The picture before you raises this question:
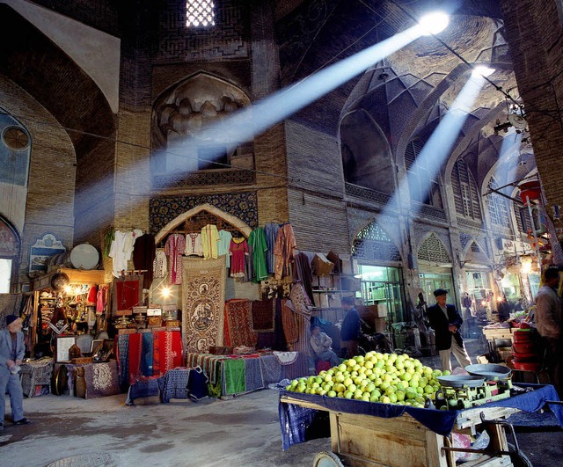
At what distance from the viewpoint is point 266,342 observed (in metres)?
9.02

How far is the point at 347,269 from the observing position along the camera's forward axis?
36.2 feet

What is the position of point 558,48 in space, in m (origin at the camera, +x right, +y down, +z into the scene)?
(5.08, -3.39, 7.22)

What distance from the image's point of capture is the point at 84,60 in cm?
1066

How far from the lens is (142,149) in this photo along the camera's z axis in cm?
1062

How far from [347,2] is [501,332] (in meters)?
8.99

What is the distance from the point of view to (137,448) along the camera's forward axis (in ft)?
13.7

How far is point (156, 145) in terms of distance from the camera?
11.5 metres

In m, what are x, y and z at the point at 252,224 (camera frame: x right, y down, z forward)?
(-0.75, -0.23, 10.30)

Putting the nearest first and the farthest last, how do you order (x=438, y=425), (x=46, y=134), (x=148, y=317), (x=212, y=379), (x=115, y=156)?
(x=438, y=425) < (x=212, y=379) < (x=148, y=317) < (x=115, y=156) < (x=46, y=134)

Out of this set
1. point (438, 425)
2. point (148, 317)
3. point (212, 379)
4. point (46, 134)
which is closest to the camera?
point (438, 425)

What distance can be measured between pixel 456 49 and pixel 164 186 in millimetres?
10523

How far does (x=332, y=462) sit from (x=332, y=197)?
9.12 m

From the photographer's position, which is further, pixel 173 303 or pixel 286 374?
pixel 173 303

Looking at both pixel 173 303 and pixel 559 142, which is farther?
pixel 173 303

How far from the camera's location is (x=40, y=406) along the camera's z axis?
6.78 metres

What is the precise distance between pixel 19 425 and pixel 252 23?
1111 cm

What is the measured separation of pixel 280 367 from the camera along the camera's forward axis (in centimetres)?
762

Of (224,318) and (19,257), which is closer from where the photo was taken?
(224,318)

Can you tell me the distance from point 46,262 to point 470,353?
40.9 ft

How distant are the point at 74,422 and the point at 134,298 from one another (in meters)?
4.05

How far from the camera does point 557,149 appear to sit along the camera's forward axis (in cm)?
734

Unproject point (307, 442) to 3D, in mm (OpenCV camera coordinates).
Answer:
(276, 2229, 4191)
